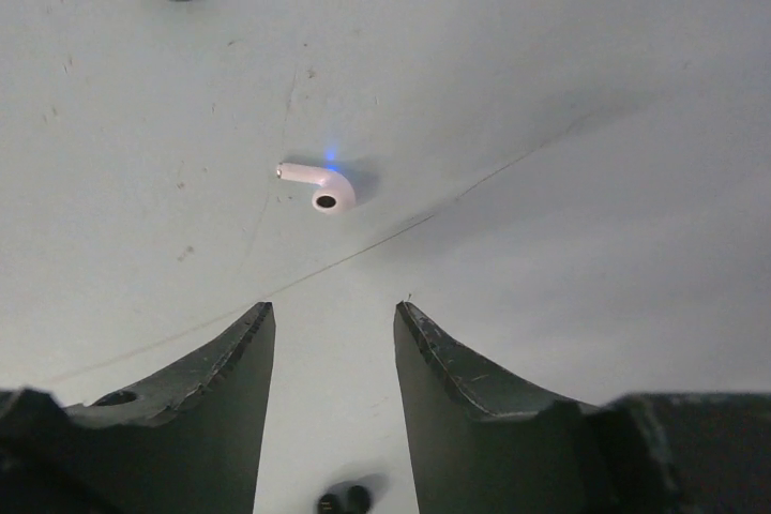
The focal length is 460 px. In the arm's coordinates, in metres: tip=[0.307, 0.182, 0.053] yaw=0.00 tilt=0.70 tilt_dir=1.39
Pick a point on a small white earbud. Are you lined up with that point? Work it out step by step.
Small white earbud: pixel (333, 197)
Going straight down, the gripper lands at: (319, 281)
Gap right in the image ~ 0.004 m
Gap up in the image ~ 0.035 m
Image right, in the arm's axes = (cos(yaw), sin(yaw)) = (cos(0.00), sin(0.00)) = (1.000, 0.000)
Image up, in the arm's axes = (-sin(yaw), cos(yaw)) = (0.000, 1.000)
Move = gap right * image right + gap up * image up = 0.004 * (1.000, 0.000) + 0.035 * (0.000, 1.000) = (0.004, 0.035) m
Target = tip + move = (0.307, 0.182) + (0.004, 0.035) = (0.311, 0.217) m
Distance to move = sqrt(0.004**2 + 0.035**2) = 0.035 m
Lined up (within 0.02 m)? 0.035 >= 0.02, so no
